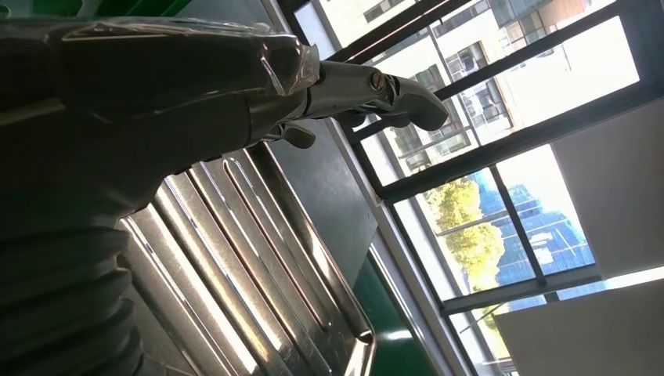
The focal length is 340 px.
does the spot at (447, 285) sit closer to the lens than the spot at (641, 297) does
No.
Compute the depth of the spot at (526, 261) in camera coordinates. (Unit: metres) Roughly is fine. Use a full sentence.
The camera is separated from the spot at (526, 261) by 2.5 m.
From the camera, how far is the spot at (602, 225), in metres? Roughly is fine. Use a full sentence.
The distance from the camera to the spot at (602, 225) is 2.0 m.
Given the spot at (546, 103) and the spot at (418, 301), return the one farther from the camera. Use a full sentence.
Given the spot at (546, 103) and the spot at (418, 301), the farther one from the lens is the spot at (418, 301).
Estimate depth: the spot at (506, 297). (Unit: metres) Roughly is fine. Use a full sentence.
The range from the camera to the spot at (506, 297) is 2.5 m.
